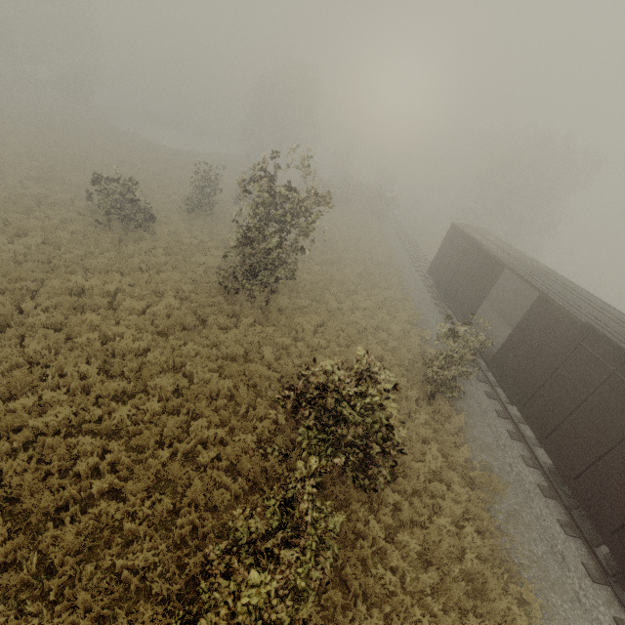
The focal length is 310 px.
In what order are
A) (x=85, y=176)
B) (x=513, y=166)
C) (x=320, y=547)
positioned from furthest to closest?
(x=513, y=166)
(x=85, y=176)
(x=320, y=547)

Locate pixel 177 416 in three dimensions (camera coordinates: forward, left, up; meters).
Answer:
(8.93, 3.86, -2.97)

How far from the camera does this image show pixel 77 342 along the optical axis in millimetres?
10078

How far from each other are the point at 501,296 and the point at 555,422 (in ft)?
36.4

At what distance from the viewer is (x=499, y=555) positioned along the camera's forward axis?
8.07m

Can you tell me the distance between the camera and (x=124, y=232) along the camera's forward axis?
55.6 ft

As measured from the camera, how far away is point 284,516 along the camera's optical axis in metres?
4.75

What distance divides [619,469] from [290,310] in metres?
12.0

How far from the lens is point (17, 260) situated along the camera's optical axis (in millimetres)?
12453

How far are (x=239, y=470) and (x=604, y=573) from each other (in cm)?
949

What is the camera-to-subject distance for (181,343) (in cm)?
1103

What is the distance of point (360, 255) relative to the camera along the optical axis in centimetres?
2534

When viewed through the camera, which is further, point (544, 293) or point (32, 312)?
point (544, 293)

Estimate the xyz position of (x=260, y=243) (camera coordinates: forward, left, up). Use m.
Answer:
(11.95, 2.00, 2.63)

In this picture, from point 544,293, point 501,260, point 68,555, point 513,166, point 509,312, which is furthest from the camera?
point 513,166

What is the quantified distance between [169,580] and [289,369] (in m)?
6.47

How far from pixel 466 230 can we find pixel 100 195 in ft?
66.0

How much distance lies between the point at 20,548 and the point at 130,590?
216 centimetres

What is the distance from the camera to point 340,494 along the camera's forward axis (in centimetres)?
785

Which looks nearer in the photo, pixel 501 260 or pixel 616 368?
pixel 616 368

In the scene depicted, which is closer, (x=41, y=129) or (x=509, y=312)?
(x=509, y=312)

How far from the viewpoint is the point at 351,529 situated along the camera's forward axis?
7.70m
